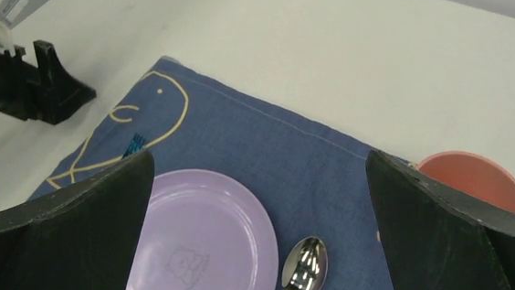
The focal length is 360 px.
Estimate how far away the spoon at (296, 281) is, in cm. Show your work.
True size ~ 3.7 cm
Endpoints: (282, 279), (320, 287)
Size in pixels = sqrt((320 - 282)**2 + (287 - 279)**2) = 39 px
Distance = focal length * true size / size in pixels = 360 * 3.7 / 39 = 34.2 cm
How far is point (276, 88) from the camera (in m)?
0.494
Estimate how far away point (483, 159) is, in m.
0.277
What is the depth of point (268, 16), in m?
0.578
